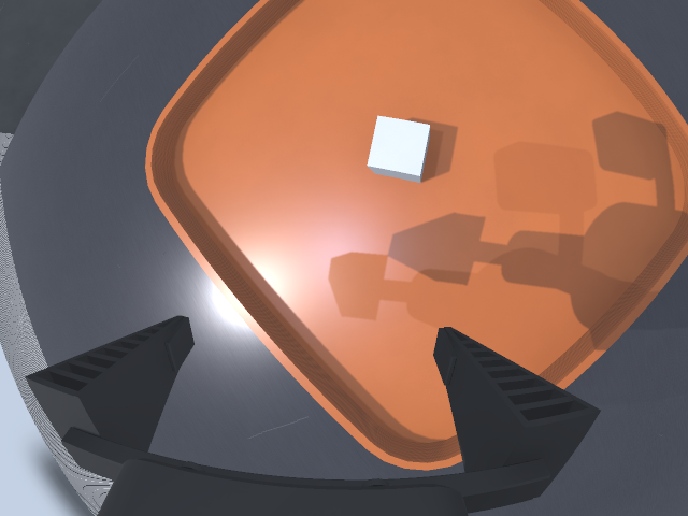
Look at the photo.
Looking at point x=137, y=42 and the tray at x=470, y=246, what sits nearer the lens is the tray at x=470, y=246.
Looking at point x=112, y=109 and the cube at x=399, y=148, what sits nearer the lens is the cube at x=399, y=148.
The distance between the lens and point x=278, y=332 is 8 inches.
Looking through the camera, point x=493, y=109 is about 7 inches away.
